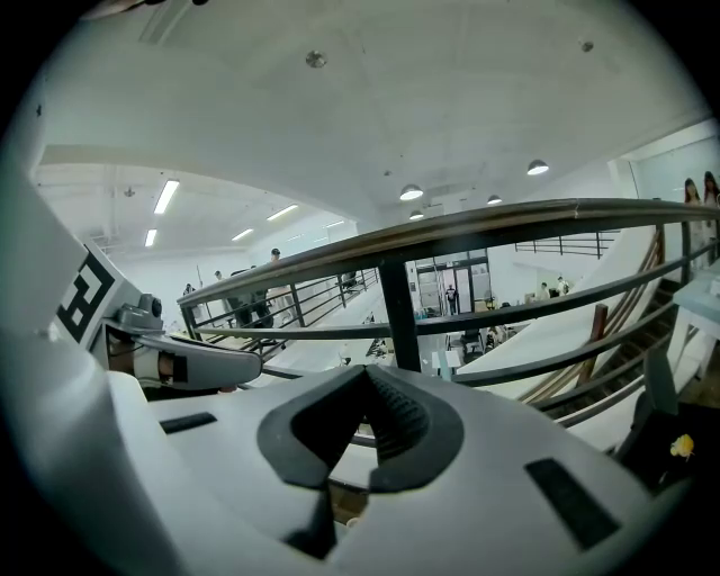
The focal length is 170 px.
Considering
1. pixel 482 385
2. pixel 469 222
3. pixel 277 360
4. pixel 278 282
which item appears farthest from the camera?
pixel 277 360

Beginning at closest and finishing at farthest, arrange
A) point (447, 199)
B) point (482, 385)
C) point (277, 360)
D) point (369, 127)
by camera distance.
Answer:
point (482, 385) < point (277, 360) < point (369, 127) < point (447, 199)

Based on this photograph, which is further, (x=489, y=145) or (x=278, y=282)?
(x=489, y=145)

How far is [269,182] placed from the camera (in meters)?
1.934

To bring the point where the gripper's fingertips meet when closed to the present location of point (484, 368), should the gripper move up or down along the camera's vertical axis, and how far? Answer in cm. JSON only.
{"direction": "down", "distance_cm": 90.9}

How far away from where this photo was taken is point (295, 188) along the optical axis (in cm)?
236.9

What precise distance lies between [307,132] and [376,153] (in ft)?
5.193

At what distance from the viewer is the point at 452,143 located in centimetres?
283.6

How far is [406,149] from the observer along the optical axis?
119.91 inches

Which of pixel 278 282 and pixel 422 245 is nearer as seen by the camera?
pixel 422 245

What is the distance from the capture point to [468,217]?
286 millimetres

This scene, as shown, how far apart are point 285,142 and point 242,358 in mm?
2835

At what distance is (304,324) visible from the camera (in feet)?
7.161

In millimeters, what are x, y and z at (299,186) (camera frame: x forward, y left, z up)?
(2434, 1040, 1552)

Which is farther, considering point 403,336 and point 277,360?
point 277,360

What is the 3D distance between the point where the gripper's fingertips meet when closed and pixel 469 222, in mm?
325

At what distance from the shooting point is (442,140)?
276.5 cm

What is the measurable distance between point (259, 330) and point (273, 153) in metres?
2.405

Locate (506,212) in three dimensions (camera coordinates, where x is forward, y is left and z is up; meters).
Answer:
(0.258, -0.278, 0.136)

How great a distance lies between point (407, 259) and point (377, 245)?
0.071 m

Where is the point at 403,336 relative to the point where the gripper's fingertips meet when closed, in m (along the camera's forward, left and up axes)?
(0.280, -0.101, -0.078)

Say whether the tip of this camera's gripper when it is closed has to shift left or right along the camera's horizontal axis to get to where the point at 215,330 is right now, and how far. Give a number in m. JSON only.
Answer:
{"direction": "left", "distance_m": 0.777}

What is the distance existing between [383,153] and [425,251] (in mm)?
3865

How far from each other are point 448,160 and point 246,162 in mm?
4260

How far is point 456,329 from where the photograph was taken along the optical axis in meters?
0.346

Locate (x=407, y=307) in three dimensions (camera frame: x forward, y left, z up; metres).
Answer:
(0.370, -0.098, -0.058)

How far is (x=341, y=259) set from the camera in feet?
1.277
